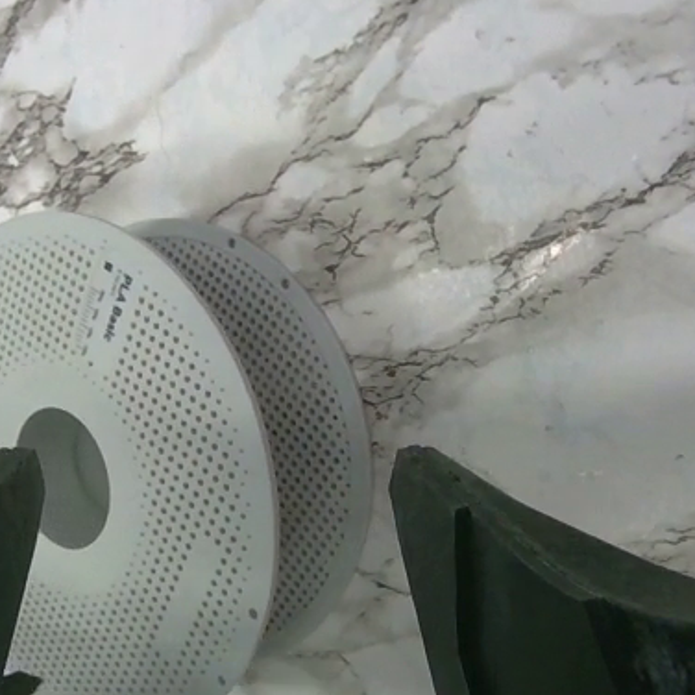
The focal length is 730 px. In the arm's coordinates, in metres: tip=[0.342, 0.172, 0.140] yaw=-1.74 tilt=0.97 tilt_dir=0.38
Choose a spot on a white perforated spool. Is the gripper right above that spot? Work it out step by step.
White perforated spool: at (148, 535)
Going straight down, the gripper lands at: (450, 397)
Offset right in the image ≈ -0.080 m
Offset up in the image ≈ -0.046 m
Image right, in the arm's axes = (cos(yaw), sin(yaw)) = (cos(-1.74), sin(-1.74)) = (-0.168, -0.986)
Image up, in the arm's axes = (-sin(yaw), cos(yaw)) = (0.986, -0.168)
Move = offset right × image right + offset up × image up = -0.080 × (-0.168, -0.986) + (-0.046) × (0.986, -0.168) = (-0.032, 0.087) m
New position = tip + move = (0.342, 0.172) + (-0.032, 0.087) = (0.310, 0.259) m
Distance to move = √((-0.032)² + 0.087²) = 0.093 m
Lined up (within 0.02 m)? 0.093 ≥ 0.02, so no
